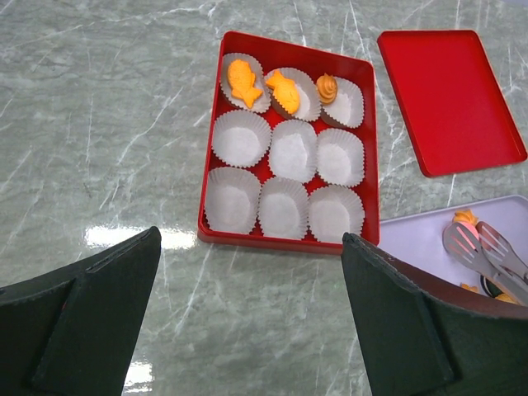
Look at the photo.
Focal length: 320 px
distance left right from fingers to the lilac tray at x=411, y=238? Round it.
8 inches to the right
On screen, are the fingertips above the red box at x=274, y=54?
no
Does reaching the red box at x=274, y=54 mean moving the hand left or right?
right
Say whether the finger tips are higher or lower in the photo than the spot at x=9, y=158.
lower
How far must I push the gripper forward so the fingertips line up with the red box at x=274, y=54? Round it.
approx. 13 inches
